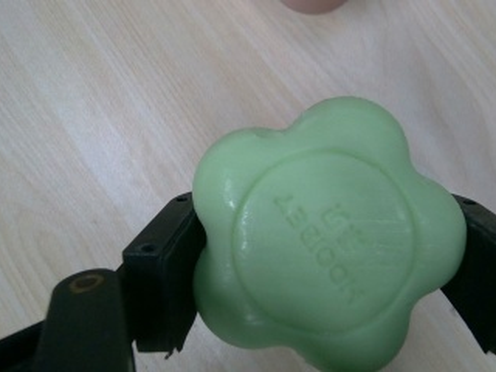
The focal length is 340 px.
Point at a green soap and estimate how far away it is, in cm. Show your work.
Position in the image: (335, 230)
Edge pixels: (206, 234), (464, 234)
Size in pixels = 464 - 206 = 258 px
Actual size ~ 5.8 cm
Distance = focal length * actual size / size in pixels = 340 * 5.8 / 258 = 7.6 cm
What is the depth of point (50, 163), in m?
0.153
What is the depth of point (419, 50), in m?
0.152
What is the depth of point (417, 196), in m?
0.074
